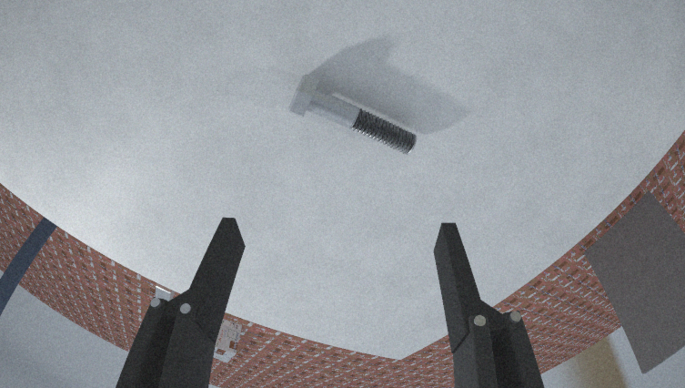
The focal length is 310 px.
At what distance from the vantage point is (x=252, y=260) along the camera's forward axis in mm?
390

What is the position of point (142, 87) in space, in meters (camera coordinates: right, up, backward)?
(-0.194, 0.100, -0.241)

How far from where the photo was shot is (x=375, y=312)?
18.35 inches

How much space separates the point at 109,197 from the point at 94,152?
70 mm

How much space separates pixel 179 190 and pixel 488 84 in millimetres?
337

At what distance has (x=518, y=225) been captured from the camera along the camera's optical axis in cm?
33.9

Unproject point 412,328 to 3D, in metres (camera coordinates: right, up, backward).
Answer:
(0.123, -0.240, -0.504)

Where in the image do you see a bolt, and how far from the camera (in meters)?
(348,116), 0.234 meters

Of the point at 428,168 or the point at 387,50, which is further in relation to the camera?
the point at 428,168

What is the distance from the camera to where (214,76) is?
237mm

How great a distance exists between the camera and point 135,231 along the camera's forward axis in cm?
37.0

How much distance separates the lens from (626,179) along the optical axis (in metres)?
0.288

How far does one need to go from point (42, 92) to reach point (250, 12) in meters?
0.298

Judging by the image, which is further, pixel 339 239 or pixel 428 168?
pixel 339 239

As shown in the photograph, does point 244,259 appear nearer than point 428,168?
No

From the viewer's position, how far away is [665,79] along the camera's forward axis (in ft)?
0.642

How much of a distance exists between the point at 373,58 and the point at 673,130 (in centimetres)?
42.2

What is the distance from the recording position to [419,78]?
0.236m
